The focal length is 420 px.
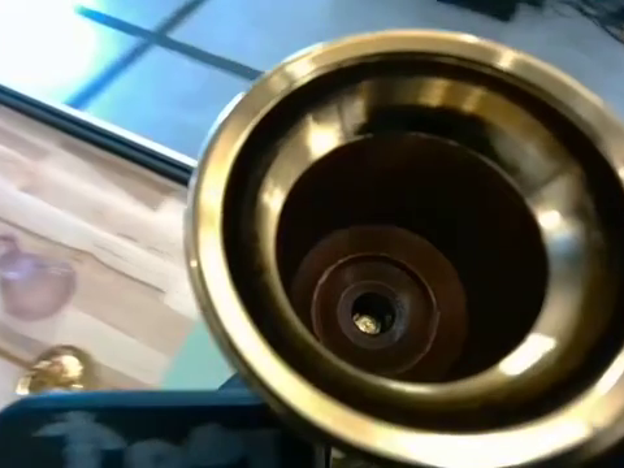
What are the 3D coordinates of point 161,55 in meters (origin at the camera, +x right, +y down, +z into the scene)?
(-0.686, -0.816, 1.915)

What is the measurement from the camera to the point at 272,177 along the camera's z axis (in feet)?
0.238

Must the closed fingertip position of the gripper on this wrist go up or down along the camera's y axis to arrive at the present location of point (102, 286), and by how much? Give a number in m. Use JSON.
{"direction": "down", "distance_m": 0.038}

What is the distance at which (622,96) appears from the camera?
6.670 ft

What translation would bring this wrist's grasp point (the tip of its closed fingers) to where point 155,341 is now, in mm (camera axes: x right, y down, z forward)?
(-168, 90, 315)

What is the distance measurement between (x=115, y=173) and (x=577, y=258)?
0.548m

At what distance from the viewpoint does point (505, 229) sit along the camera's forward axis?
8.2 centimetres

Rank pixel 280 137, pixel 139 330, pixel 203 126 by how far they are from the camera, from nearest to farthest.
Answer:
pixel 280 137 < pixel 139 330 < pixel 203 126

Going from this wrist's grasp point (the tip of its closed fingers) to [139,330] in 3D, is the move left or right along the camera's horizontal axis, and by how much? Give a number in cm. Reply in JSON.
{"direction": "left", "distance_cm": 18.5}

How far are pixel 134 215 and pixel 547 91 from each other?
1.624 feet

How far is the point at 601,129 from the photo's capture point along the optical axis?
0.066 metres

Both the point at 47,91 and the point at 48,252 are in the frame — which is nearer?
the point at 48,252

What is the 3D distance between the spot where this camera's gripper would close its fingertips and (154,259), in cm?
40.7

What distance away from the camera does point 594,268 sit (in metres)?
0.064

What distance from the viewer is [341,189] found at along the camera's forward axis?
8.9 centimetres

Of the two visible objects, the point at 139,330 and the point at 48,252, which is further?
the point at 48,252

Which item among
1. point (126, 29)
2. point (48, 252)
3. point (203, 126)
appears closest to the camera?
point (48, 252)

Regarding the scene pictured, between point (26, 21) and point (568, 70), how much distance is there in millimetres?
2646

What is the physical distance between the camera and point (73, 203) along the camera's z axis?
499 mm

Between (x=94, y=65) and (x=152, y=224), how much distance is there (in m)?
1.723

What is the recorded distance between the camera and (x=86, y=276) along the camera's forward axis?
45.5cm

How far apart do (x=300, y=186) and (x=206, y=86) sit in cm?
192.2

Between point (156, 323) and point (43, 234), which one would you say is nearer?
point (156, 323)

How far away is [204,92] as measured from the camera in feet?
5.956

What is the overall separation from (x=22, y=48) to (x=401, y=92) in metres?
2.364

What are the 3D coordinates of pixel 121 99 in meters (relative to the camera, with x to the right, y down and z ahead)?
(-0.797, -0.563, 1.756)

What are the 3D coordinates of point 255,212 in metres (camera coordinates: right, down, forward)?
(-0.009, -0.003, 0.068)
